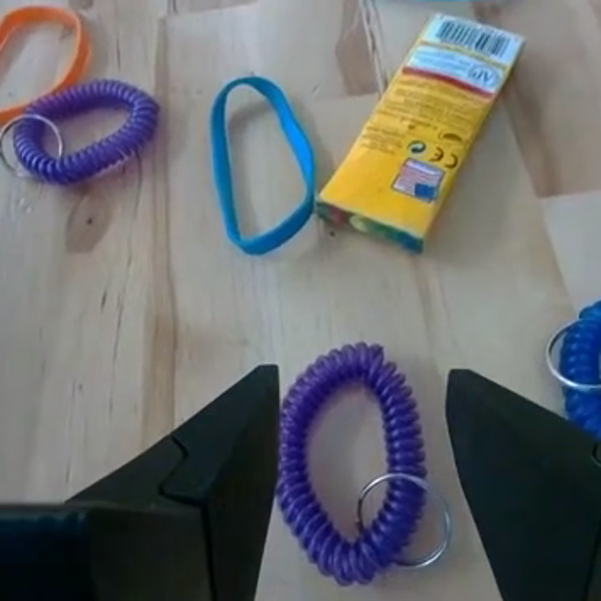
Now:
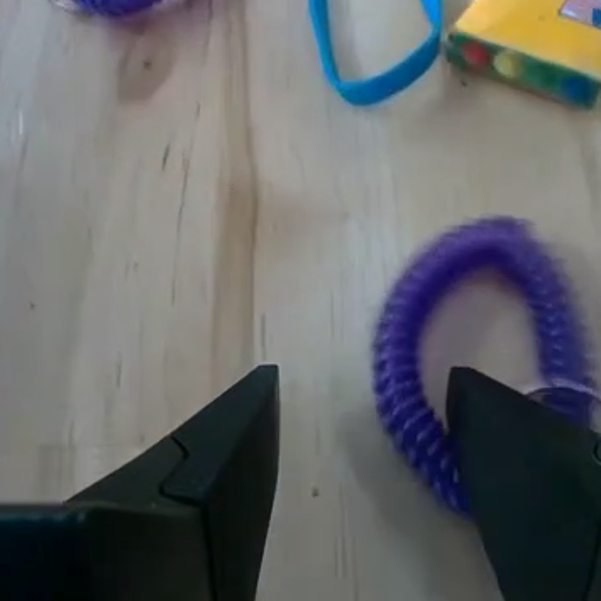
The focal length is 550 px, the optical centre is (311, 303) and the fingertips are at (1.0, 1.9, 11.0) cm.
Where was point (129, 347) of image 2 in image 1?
[76, 457]
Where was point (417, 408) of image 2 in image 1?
[307, 502]
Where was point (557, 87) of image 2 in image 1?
[395, 240]
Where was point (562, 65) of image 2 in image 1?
[396, 226]
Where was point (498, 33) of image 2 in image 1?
[350, 202]
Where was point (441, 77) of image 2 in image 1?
[315, 228]
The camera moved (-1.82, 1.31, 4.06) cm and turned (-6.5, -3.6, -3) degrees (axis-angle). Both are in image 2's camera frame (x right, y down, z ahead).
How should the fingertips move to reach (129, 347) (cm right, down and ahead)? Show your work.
In image 1: (76, 457)
Lens distortion: small
Corrected for the turn = (76, 457) rotated by (6.5, 3.6, 3) degrees = (115, 378)
Disparity in y = 378 - 347 = 31 px
Pixels from centre = 378 - 303 = 75 px
Depth = (focal length · move down - pixels from centre · move ahead) / disparity = (550 · 1.31 - 75 · 4.06) / 31 = (720.5 - 304.5) / 31 = 416 / 31 = 13.4 cm
Right of the camera = (x - centre x) · depth / focal length = (129 - 311) · 13.4 / 550 = -4.4 cm
Down from the camera = (y - centre y) · depth / focal length = (347 - 303) · 13.4 / 550 = 1.1 cm
From the fingertips = (right, down, depth) - fingertips = (-4.4, 1.1, 13.4) - (1.0, 1.9, 11.0) = (-5.4, -0.8, 2.4) cm
Between the fingers? no
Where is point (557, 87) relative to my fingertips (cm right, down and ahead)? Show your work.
In image 1: (395, 240)
Lens distortion: small
Corrected for the turn = (395, 240) rotated by (6.5, 3.6, 3) degrees = (438, 180)
Disparity in x = 438 - 557 = -119 px
Pixels from centre = 438 - 311 = 127 px
Depth = (focal length · move right - pixels from centre · move ahead) / disparity = (550 · (-1.82) - 127 · 4.06) / (-119) = (-1001 - 515.62) / (-119) = -1516.62 / (-119) = 12.7 cm
Right of the camera = (x - centre x) · depth / focal length = (557 - 311) · 12.7 / 550 = 5.7 cm
Down from the camera = (y - centre y) · depth / focal length = (87 - 303) · 12.7 / 550 = -5.0 cm
From the fingertips = (right, down, depth) - fingertips = (5.7, -5.0, 12.7) - (1.0, 1.9, 11.0) = (4.7, -6.9, 1.7) cm
Between the fingers? no
